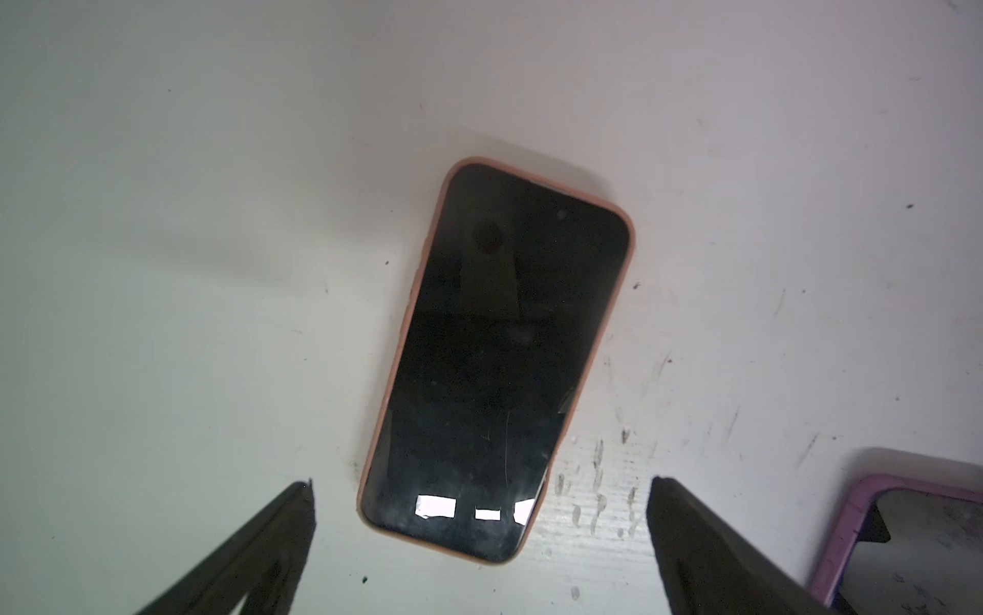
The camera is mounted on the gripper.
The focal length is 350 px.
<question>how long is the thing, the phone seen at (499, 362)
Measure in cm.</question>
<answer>I'd say 14.9 centimetres.</answer>
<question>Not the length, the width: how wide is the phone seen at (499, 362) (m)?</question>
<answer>It measures about 0.075 metres.</answer>
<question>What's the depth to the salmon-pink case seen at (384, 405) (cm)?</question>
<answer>Estimated at 14.0 centimetres.</answer>
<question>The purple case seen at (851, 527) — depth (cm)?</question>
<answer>Close to 14.9 centimetres.</answer>
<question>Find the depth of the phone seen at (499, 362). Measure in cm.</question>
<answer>It's roughly 13.8 centimetres from the lens.</answer>
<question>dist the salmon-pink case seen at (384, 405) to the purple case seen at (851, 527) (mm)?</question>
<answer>My estimate is 206 millimetres.</answer>
